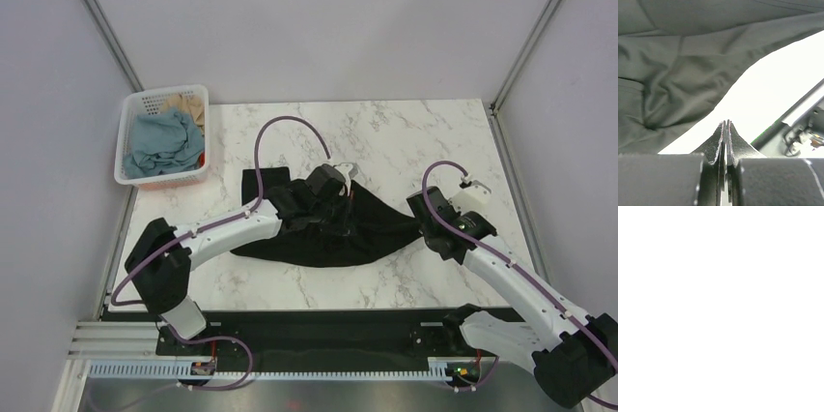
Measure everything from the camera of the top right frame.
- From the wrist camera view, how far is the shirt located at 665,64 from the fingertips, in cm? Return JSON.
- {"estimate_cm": 13.8}
